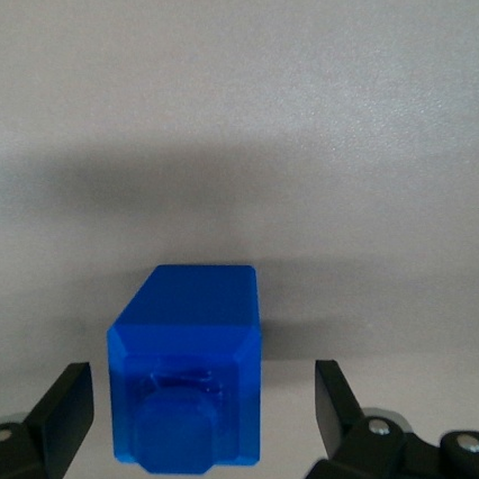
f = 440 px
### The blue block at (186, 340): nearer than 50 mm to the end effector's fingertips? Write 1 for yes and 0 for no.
1

